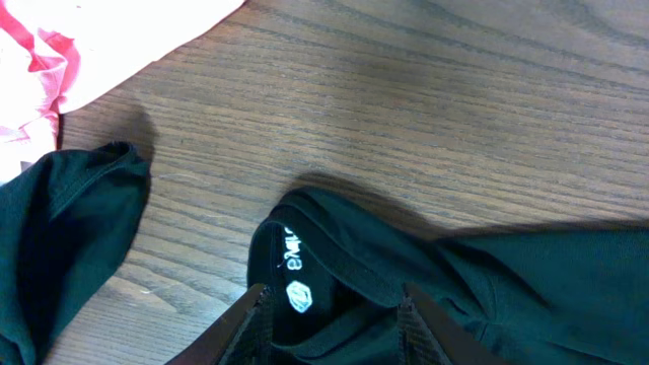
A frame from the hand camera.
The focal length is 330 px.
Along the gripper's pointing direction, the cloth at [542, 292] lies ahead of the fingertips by 3.2 inches.
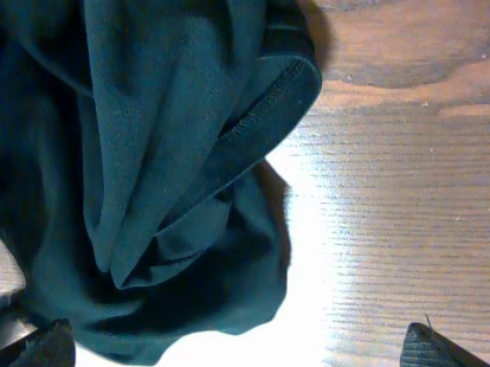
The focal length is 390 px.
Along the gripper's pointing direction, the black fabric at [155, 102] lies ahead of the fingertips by 3.3 inches.
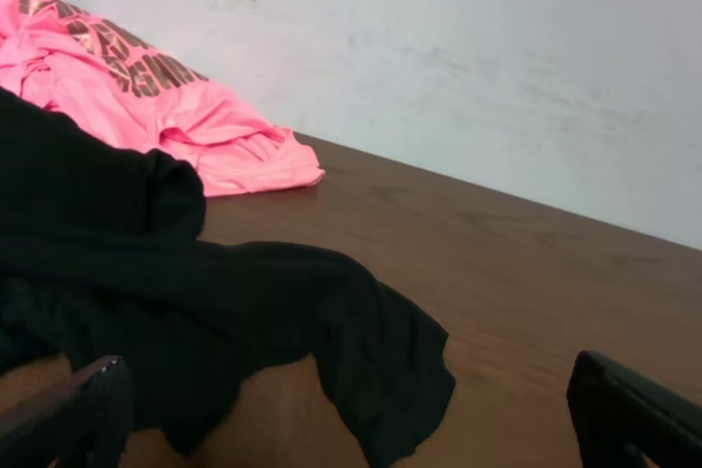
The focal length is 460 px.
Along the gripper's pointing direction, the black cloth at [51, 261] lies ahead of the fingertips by 4.8 inches.
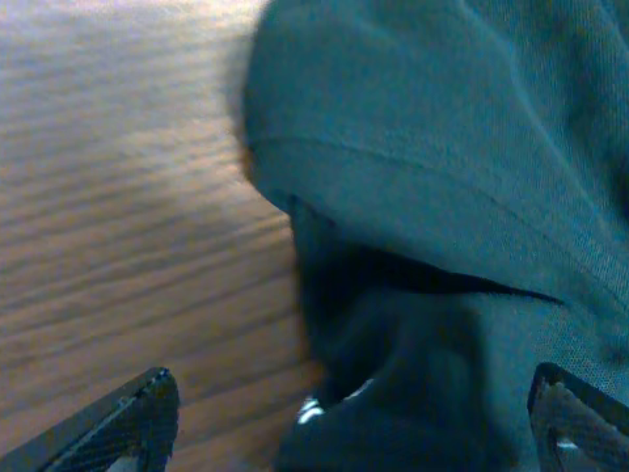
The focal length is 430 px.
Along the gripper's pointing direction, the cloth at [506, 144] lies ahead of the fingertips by 2.5 inches.
